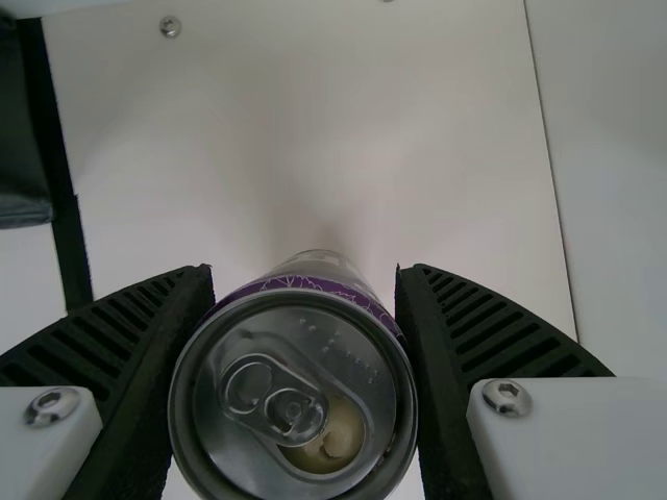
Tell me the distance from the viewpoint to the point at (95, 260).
254 millimeters
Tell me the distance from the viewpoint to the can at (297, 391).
83 millimeters
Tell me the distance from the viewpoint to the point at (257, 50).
252 millimeters
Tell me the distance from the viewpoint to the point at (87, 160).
253 millimeters
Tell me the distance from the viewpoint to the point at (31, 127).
242 millimeters
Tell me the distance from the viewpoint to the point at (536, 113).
251 millimeters
